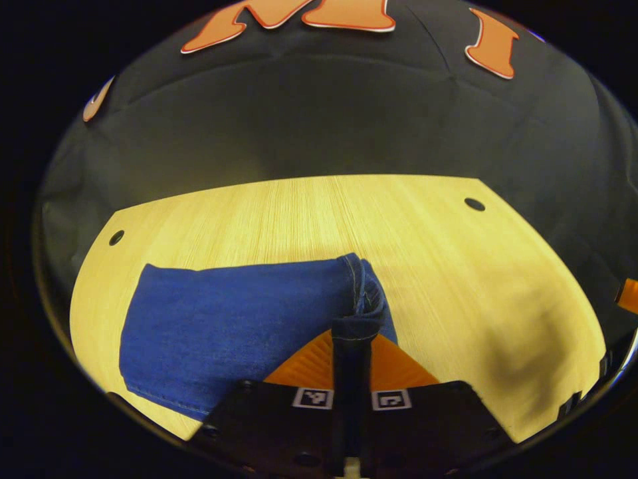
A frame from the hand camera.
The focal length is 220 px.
Input: what is distance of the spot at <373, 84> to the camera
Output: Measured from the camera, the spot at <373, 84> is 22.1 cm away.
Input: The spot at <292, 253>: less than 40 cm from camera?
Output: yes
Input: What's the distance between the spot at <222, 384> and the spot at <276, 374>?
Output: Between the spot at <222, 384> and the spot at <276, 374>, the distance is 9.7 cm.
Input: Depth estimate for the spot at <331, 112>, please.
Output: The depth of the spot at <331, 112> is 27.0 cm.
